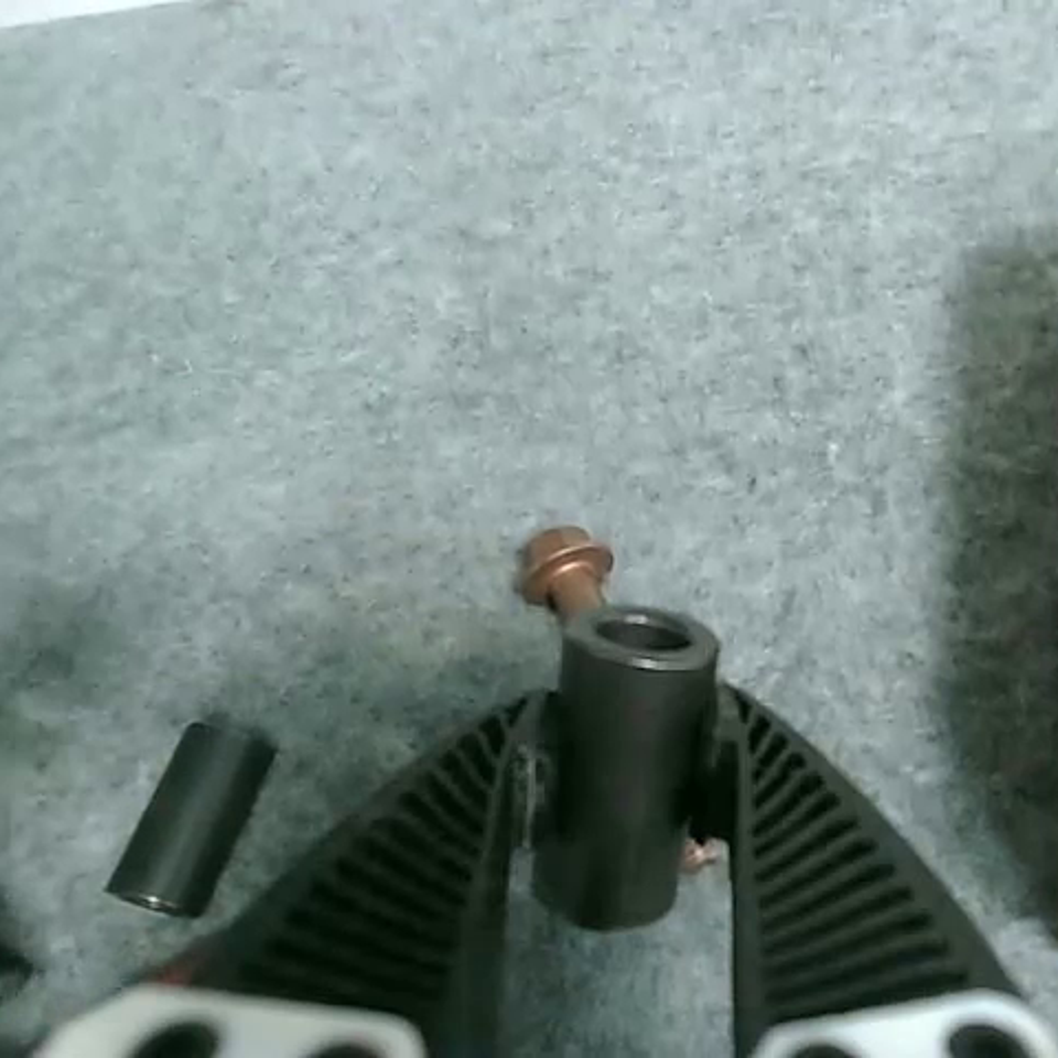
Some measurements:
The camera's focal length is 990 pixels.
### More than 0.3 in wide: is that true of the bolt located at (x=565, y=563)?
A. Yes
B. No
A.

